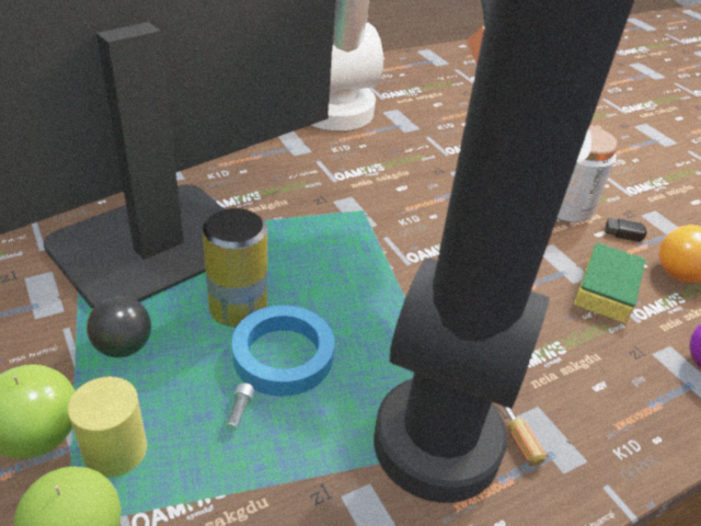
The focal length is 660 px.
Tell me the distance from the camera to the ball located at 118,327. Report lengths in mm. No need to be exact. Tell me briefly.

654 mm.

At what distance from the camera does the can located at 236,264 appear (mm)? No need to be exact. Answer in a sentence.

The camera is 675 mm from the can located at 236,264.

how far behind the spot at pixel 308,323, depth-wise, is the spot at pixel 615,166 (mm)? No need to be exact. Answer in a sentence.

The spot at pixel 615,166 sits 355 mm further back.

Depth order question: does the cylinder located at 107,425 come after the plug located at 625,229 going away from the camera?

nope

